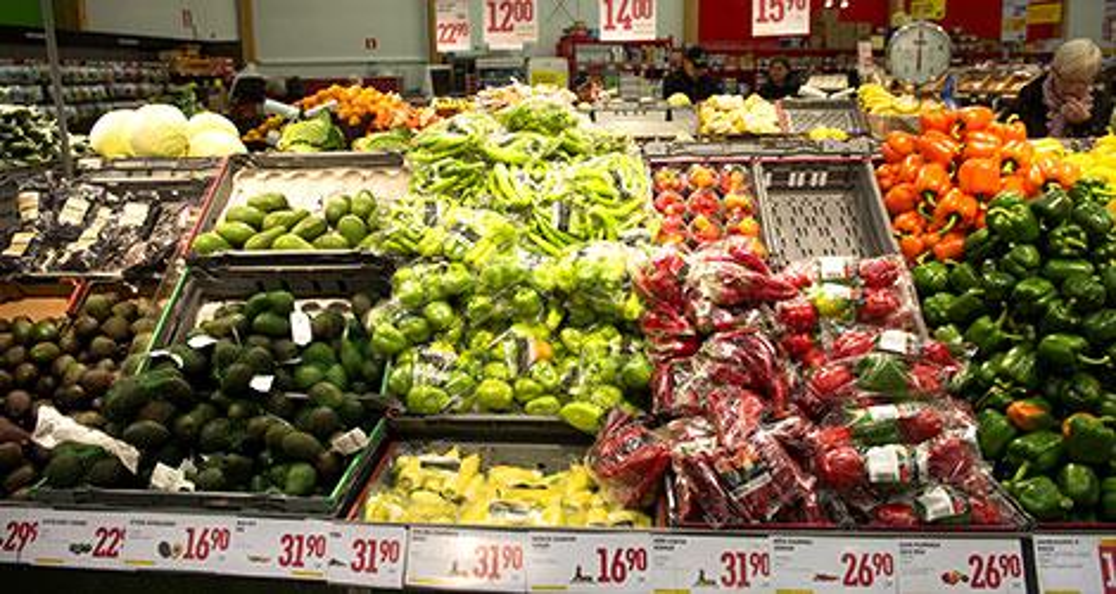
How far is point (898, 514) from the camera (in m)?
1.861
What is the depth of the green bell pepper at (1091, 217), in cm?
233.4
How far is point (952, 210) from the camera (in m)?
2.680
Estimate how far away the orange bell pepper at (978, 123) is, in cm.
295.5
